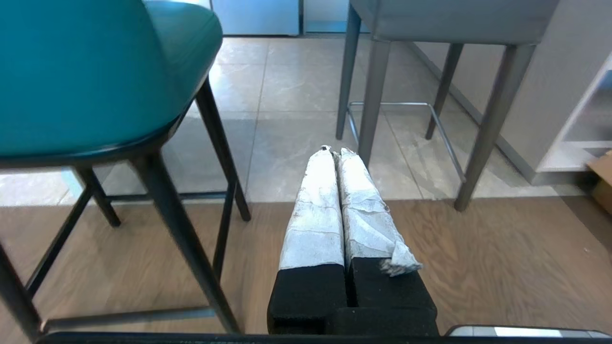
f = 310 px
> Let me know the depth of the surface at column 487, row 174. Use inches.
Its depth is about 46.2 in.
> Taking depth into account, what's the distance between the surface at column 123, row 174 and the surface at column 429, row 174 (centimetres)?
That's roughly 114.8 cm.
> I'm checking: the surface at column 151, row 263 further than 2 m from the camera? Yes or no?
no
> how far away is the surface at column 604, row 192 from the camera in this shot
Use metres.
Estimated at 1.046 m.
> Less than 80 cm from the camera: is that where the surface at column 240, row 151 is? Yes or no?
no
